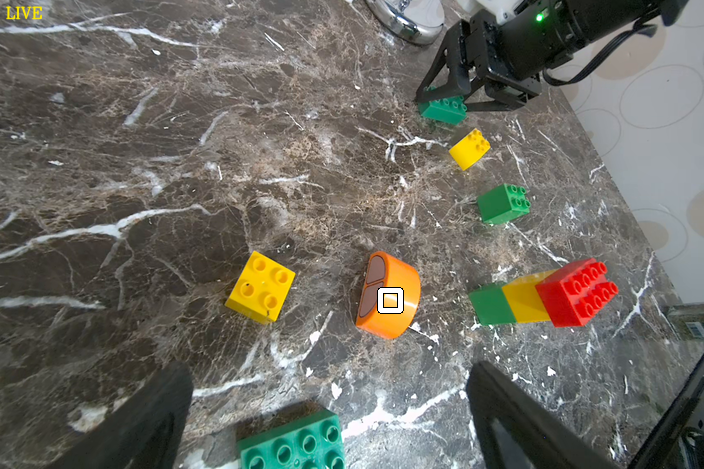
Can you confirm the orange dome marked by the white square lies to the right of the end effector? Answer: yes
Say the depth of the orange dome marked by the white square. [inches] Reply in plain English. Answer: Somewhere near 8.3 inches.
